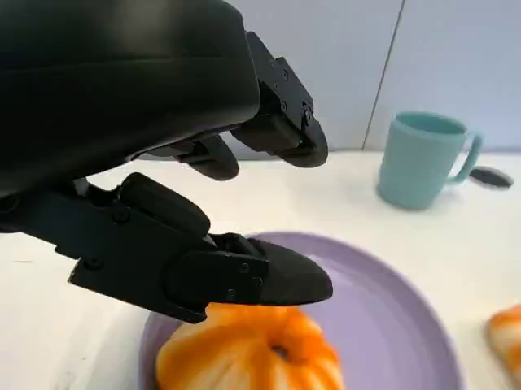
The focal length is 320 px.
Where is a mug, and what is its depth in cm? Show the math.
Pixel: (423, 158)
Endpoints: (417, 209), (440, 116)
Span in pixels = √((440 - 417)² + (209 - 116)²) = 96 px
Real span ≈ 10.4 cm
Distance = focal length × real span / span in pixels = 320 × 10.4 / 96 = 34.7 cm
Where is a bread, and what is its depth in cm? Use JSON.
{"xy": [253, 357], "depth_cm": 17.4}
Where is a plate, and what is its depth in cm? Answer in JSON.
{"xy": [399, 326], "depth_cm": 22.8}
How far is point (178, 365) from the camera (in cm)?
17.5
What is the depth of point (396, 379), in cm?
20.2
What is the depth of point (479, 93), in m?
0.440
